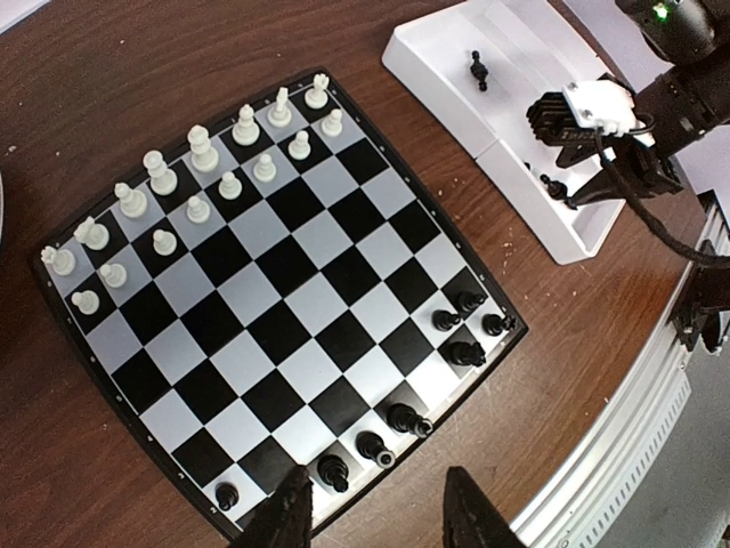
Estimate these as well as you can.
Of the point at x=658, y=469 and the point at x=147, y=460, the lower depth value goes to the point at x=147, y=460.
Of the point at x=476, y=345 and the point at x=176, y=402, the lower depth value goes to the point at x=176, y=402.
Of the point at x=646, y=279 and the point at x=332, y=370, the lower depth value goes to the point at x=332, y=370.
